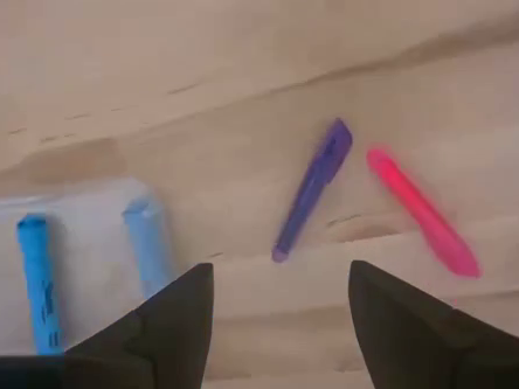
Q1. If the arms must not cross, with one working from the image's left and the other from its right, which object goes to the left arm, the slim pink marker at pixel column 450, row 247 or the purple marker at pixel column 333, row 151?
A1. the purple marker

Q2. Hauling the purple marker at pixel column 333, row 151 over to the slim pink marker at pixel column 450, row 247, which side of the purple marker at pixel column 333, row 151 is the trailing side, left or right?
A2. left

